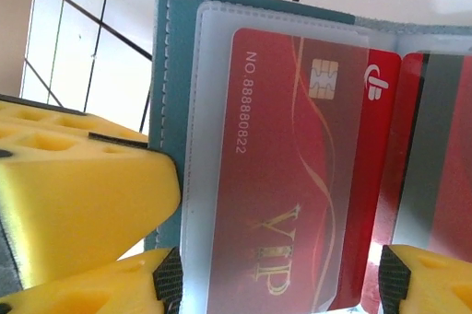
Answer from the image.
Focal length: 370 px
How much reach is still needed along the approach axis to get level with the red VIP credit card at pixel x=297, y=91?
roughly 1.1 in
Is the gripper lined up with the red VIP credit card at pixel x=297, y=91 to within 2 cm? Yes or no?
no
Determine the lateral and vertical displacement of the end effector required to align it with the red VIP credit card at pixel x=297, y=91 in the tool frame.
right: 0.2 in, up: 1.5 in
